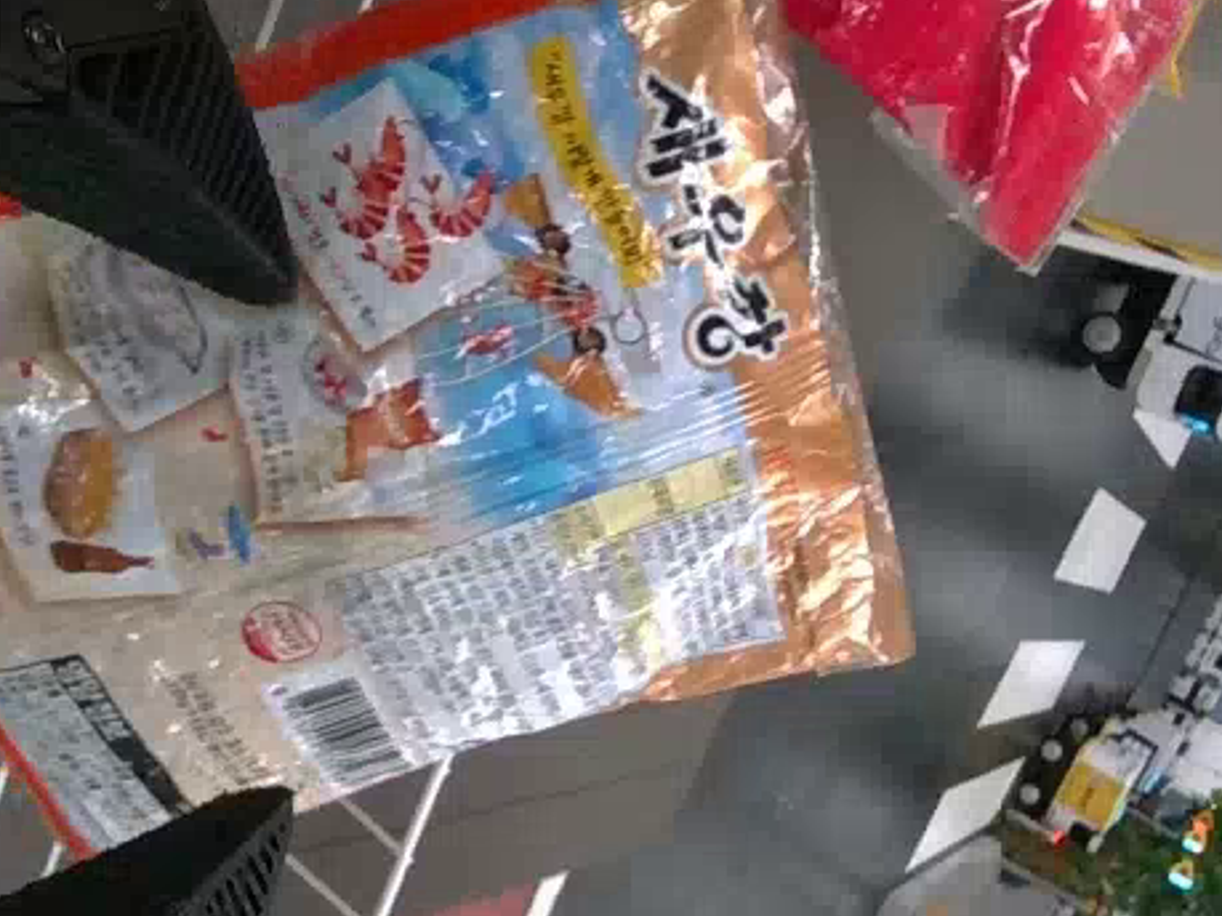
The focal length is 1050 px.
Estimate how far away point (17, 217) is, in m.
0.191
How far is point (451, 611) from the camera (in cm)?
21.9
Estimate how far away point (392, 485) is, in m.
0.203
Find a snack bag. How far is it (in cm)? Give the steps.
Pixel: (533, 475)
Edge pixels: (265, 54), (437, 755)
Apparent size = √((437 − 265)² + (755 − 54)²) = 722 px
Physical size ≈ 14.5 cm
Distance = focal length × physical size ÷ apparent size = 1050 × 14.5 ÷ 722 = 21.1 cm
